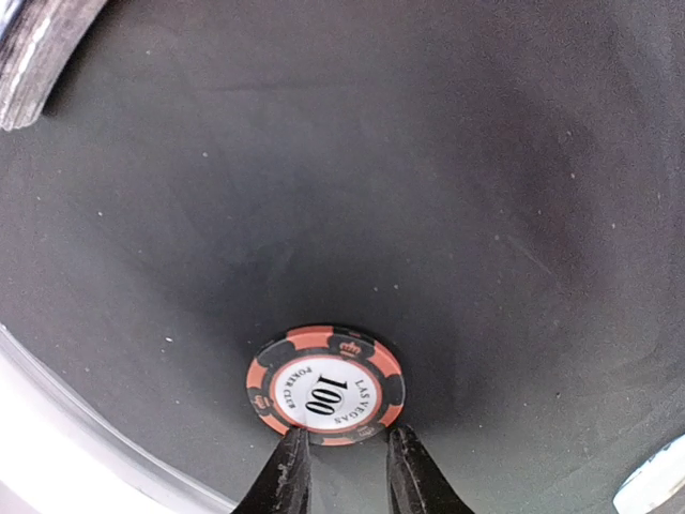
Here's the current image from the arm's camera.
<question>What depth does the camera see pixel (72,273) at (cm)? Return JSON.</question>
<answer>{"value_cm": 7.6}</answer>
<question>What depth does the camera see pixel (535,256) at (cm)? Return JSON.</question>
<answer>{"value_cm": 7.5}</answer>
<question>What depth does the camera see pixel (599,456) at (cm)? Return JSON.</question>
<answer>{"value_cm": 10.4}</answer>
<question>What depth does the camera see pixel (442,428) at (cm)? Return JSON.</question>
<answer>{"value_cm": 9.3}</answer>
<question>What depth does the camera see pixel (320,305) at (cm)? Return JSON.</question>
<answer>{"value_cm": 7.9}</answer>
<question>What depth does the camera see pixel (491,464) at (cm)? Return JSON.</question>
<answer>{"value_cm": 10.0}</answer>
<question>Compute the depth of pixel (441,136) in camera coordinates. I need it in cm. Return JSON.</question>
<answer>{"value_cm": 6.6}</answer>
